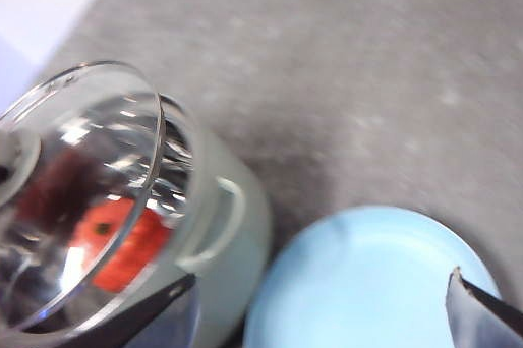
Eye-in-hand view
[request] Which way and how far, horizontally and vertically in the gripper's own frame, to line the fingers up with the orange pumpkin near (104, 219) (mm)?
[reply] Shift 185 mm left and 86 mm down.
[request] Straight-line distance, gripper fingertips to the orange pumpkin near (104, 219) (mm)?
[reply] My estimate: 317 mm.
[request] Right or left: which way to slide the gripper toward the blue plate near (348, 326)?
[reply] Looks like right.
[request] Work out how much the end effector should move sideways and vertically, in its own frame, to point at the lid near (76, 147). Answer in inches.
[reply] The alignment correction needed for the lid near (76, 147) in the gripper frame is 8.8 in left and 1.5 in down.
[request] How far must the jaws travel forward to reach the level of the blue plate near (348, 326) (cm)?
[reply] Approximately 19.2 cm.
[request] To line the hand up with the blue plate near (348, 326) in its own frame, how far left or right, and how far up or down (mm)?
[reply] The gripper should go 21 mm right and 159 mm down.
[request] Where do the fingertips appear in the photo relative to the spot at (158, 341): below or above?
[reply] The fingertips appear above the spot at (158, 341) in the photo.
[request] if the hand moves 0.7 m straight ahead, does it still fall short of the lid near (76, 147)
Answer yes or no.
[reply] No.
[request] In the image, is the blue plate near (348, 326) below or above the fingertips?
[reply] The blue plate near (348, 326) appears below the fingertips in the image.
